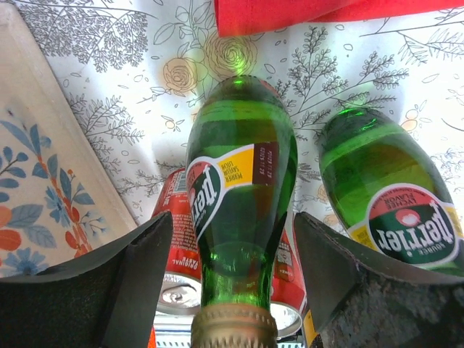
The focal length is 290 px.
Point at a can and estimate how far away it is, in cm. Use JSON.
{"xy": [179, 299], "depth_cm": 19.8}
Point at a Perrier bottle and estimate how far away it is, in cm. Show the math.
Position in the image: (242, 159)
Opposite edges: (191, 212), (286, 212)
Size in the image = 286 - 191 = 95 px
Actual size ≈ 4.3 cm
Depth = focal length × actual size / size in the image = 290 × 4.3 / 95 = 13.1 cm
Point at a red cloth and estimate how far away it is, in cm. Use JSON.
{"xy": [239, 17], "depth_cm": 17.7}
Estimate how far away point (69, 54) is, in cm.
21.1
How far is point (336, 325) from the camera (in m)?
0.090
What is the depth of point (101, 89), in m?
0.227
